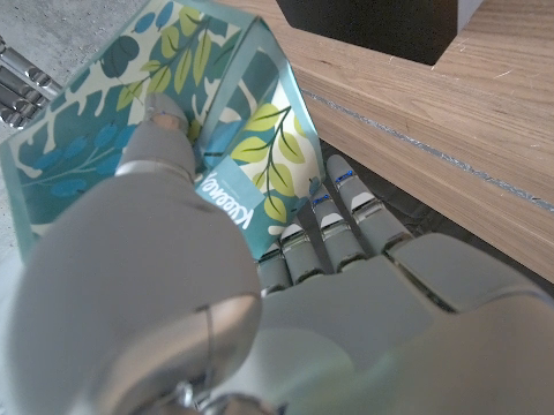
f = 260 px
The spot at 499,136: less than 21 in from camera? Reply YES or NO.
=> YES
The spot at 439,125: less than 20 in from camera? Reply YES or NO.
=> YES
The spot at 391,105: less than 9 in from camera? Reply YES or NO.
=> NO
